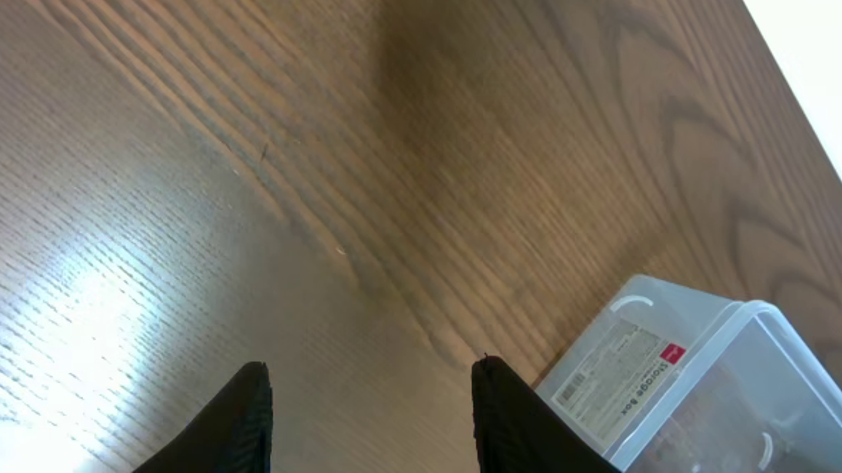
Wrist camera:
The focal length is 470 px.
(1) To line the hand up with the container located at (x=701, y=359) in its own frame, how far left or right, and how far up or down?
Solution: Right: 17.7 cm; down: 11.8 cm
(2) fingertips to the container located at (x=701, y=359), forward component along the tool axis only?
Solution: Approx. 13.1 cm
